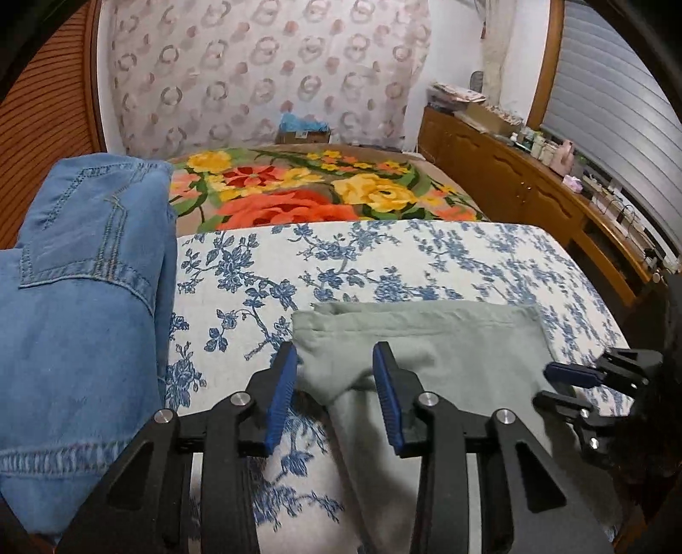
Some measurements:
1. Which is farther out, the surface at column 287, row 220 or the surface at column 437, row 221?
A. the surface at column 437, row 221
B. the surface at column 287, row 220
B.
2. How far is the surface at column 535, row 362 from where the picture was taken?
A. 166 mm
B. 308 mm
A.
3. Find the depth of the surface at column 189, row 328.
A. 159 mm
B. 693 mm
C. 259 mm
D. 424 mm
A.
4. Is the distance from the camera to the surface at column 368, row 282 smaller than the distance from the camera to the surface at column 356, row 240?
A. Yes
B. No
A.
